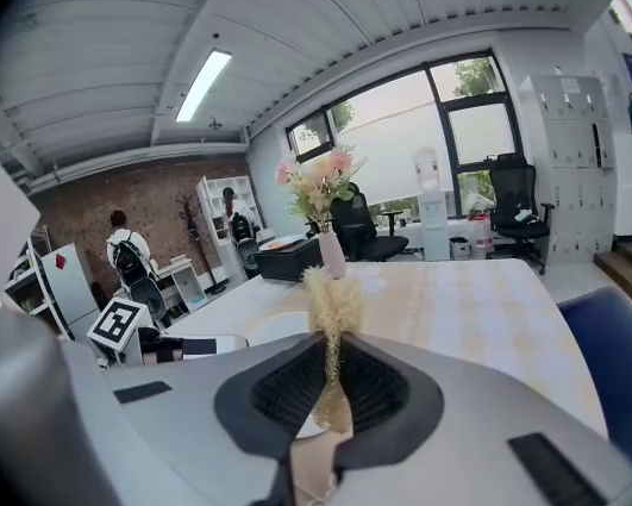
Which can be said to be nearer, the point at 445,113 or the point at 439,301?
the point at 439,301

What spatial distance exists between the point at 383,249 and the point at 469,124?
6.293ft

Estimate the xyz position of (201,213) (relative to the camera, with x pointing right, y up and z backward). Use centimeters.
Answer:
(-195.2, 64.5, -278.9)

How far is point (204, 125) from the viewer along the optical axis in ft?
7.746

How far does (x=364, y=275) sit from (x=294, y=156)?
0.313 m

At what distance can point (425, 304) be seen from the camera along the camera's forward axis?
266 mm

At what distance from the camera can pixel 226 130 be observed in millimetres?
2834

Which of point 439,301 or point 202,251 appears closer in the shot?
point 439,301

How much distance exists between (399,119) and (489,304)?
8.623ft

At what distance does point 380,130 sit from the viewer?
2091 millimetres

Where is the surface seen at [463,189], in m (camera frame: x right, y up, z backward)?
(1.804, 0.773, -1.706)

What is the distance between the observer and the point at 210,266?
2882 millimetres

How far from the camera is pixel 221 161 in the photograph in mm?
2987

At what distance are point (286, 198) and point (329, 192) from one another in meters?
3.065

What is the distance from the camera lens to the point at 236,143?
9.717 ft

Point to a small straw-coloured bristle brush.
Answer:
(330, 300)

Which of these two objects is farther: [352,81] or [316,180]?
[352,81]

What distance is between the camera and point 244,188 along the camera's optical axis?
328.2 cm
